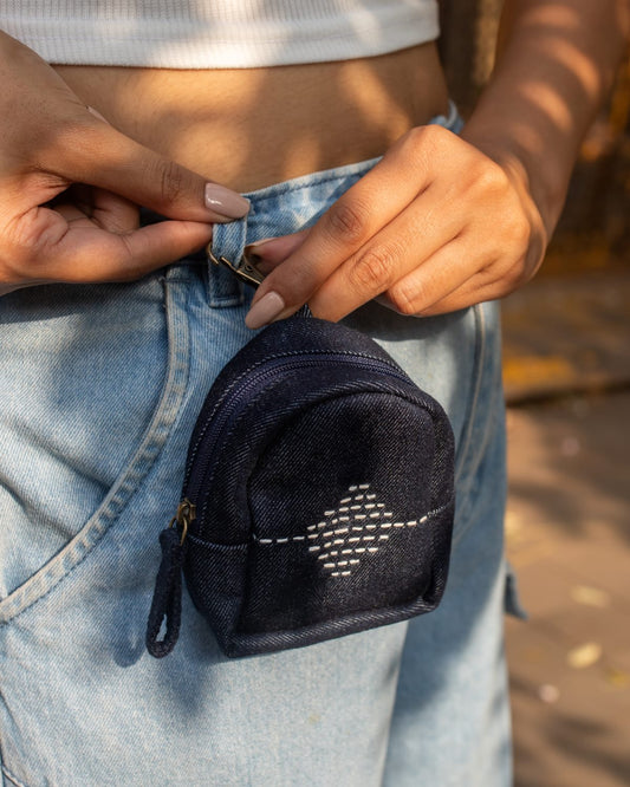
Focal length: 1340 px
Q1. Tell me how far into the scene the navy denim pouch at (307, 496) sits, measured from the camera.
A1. 47.3 cm

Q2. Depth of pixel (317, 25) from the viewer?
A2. 50.5 cm

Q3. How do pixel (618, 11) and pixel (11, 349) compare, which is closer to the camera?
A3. pixel (11, 349)

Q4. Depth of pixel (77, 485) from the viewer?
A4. 47.9 cm

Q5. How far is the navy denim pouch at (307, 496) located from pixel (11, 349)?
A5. 11.9 cm

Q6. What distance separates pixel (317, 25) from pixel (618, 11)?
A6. 16.6 cm

